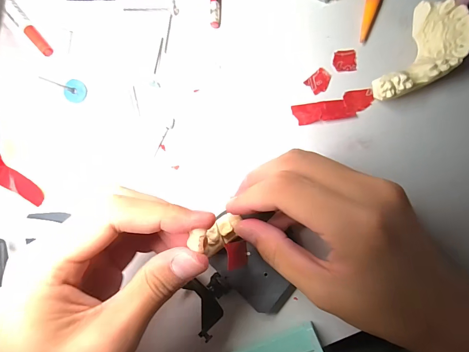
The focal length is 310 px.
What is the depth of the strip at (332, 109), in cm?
22.0
